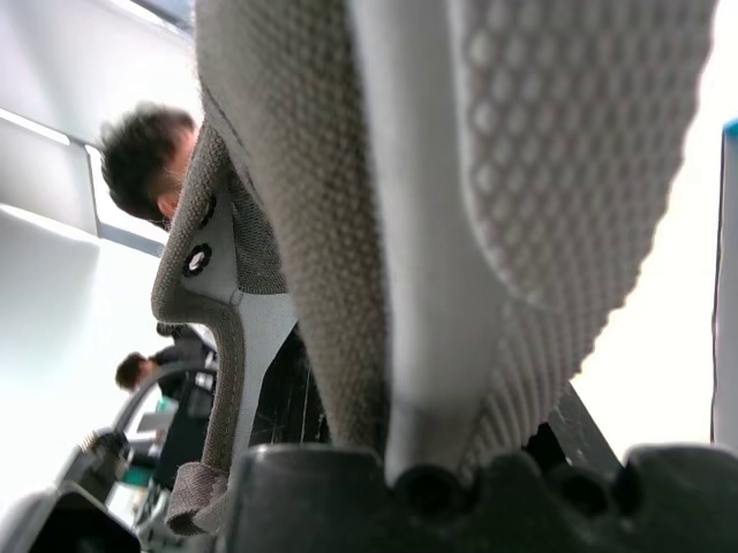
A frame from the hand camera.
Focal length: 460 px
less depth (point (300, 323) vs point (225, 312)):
point (300, 323)
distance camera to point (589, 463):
7.0 cm
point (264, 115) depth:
5.9 cm
